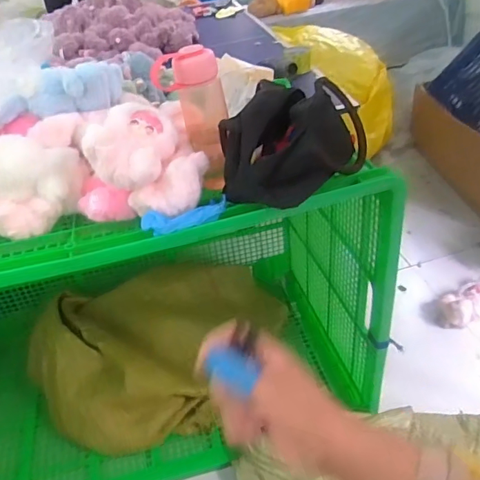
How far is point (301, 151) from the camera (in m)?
0.68
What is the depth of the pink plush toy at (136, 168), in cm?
73.6
